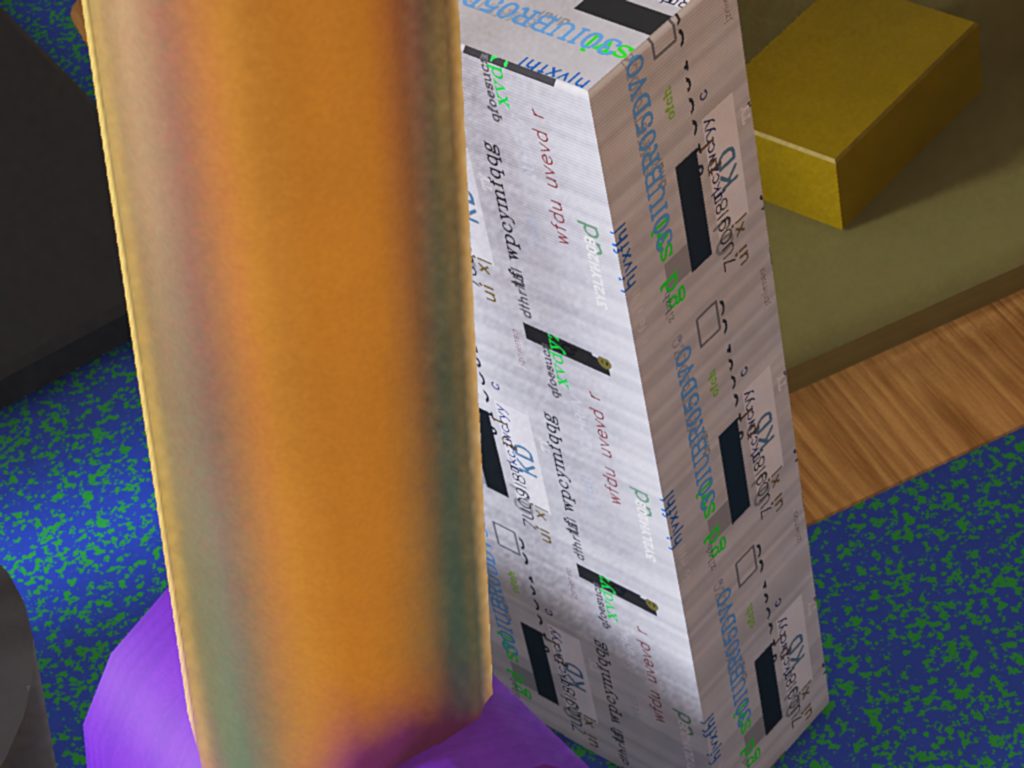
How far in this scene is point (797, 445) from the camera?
1.938ft

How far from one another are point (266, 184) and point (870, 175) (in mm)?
372

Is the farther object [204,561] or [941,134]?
[941,134]

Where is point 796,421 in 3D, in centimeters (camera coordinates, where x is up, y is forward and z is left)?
(-0.9, 59.6, -6.5)

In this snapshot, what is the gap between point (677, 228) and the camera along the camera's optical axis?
0.428 metres

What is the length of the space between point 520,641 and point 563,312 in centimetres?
10.9

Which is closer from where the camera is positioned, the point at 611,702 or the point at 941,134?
the point at 611,702

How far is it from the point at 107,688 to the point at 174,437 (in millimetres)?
68

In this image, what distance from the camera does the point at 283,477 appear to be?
30.1 centimetres

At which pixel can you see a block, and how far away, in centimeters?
(856, 100), 63.0 centimeters

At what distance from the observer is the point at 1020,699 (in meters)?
0.530

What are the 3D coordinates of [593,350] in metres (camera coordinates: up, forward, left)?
(0.006, 0.440, -0.014)

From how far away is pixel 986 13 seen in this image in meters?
0.682

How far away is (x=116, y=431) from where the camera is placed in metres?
0.634

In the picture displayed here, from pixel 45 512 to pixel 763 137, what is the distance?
0.192m

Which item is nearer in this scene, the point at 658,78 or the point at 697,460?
the point at 658,78

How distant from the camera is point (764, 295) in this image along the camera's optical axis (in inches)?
17.99

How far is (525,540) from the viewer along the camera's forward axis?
0.498m
